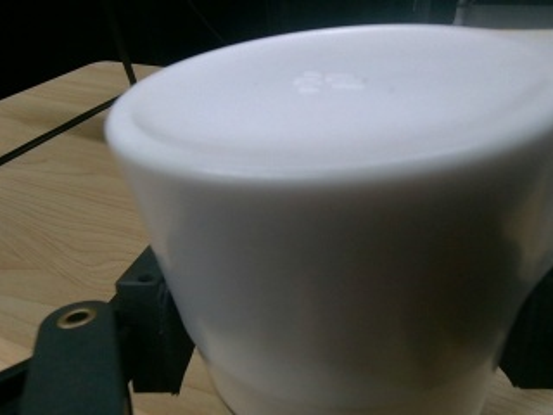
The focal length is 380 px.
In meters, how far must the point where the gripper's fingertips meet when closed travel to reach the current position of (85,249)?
0.178

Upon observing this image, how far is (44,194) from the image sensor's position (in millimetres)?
282

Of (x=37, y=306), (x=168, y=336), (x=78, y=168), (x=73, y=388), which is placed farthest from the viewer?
(x=78, y=168)

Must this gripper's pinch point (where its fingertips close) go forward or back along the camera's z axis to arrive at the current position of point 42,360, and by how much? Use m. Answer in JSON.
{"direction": "back", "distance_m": 0.052}

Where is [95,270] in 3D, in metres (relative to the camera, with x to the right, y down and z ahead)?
(-0.102, 0.036, 0.218)

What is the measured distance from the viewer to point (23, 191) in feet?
0.944

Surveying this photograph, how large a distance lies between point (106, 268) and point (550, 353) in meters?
0.211

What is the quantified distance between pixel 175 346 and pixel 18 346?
154 millimetres

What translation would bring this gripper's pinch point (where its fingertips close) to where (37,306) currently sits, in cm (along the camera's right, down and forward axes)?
(-14.0, 4.6, 9.0)

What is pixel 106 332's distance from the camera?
0.209ft

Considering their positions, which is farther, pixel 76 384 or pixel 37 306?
pixel 37 306

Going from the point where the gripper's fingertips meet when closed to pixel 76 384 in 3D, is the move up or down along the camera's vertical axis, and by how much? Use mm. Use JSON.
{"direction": "down", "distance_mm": 19}

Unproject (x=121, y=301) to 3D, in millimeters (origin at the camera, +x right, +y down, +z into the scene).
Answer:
(-30, 18, 74)

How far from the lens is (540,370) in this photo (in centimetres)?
6.9

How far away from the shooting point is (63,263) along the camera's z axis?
22.5 centimetres

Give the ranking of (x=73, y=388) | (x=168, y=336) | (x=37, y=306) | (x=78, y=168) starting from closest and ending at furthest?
(x=73, y=388) < (x=168, y=336) < (x=37, y=306) < (x=78, y=168)

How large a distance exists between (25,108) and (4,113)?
0.062ft

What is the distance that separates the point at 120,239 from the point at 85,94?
26.3 cm

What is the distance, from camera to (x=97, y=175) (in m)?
0.297

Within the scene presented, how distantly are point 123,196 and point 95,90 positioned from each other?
21.9cm

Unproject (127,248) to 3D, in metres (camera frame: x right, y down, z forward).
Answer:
(-0.089, 0.024, 0.230)

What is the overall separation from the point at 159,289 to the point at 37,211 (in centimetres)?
24.1

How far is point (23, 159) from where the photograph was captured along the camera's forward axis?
12.79 inches

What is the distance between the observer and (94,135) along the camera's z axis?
0.349 metres

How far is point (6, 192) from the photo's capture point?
0.941 feet

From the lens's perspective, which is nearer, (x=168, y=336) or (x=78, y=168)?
(x=168, y=336)

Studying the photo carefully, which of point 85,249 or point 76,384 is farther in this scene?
point 85,249
